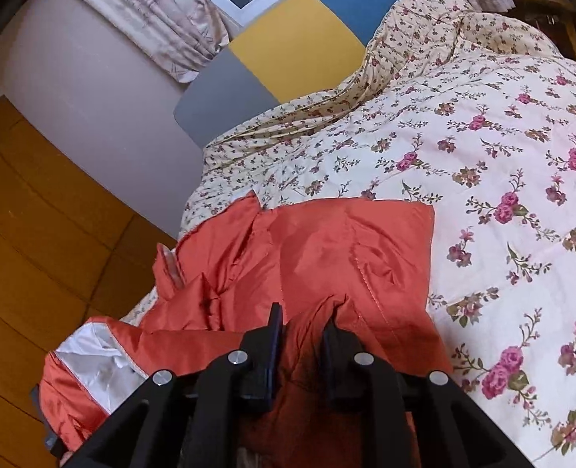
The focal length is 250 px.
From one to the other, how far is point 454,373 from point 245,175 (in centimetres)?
82.4

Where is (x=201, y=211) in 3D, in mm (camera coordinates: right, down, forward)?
(-268, -72, 732)

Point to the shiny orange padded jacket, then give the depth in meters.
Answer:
(329,256), 0.161 meters

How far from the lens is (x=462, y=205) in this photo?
6.45 inches

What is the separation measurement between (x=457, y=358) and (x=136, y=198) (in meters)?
1.929

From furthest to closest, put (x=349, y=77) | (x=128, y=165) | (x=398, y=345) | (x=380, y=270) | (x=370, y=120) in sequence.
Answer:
1. (x=128, y=165)
2. (x=349, y=77)
3. (x=370, y=120)
4. (x=380, y=270)
5. (x=398, y=345)

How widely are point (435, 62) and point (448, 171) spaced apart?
0.719 meters

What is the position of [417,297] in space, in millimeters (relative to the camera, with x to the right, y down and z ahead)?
(78, 37, 130)

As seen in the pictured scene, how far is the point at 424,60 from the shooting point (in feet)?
1.926

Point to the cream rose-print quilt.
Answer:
(517,176)

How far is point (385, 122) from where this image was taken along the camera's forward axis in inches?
11.98

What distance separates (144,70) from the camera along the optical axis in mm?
938

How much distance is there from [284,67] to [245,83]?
161 millimetres

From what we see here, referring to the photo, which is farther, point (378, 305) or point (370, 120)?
point (370, 120)

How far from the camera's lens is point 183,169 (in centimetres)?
141.9

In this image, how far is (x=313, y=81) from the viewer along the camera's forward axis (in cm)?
74.9

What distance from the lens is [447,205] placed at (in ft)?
0.574

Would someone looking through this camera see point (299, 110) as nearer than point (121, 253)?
Yes

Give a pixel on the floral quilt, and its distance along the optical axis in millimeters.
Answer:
[497, 164], 152 millimeters

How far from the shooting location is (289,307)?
15.1cm
